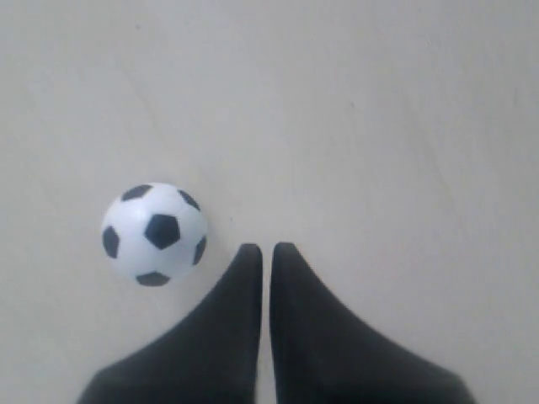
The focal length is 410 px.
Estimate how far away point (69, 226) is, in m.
0.170
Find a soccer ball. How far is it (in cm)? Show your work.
Position in the image: (154, 234)
Opposite edges: (107, 256), (199, 210)
Apparent span = √((199 - 107)² + (256 - 210)²) = 103 px
Real span ≈ 3.2 cm
Distance from the camera = focal length · real span / apparent span = 410 · 3.2 / 103 = 12.7 cm
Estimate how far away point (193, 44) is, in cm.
13.5
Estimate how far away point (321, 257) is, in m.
0.158
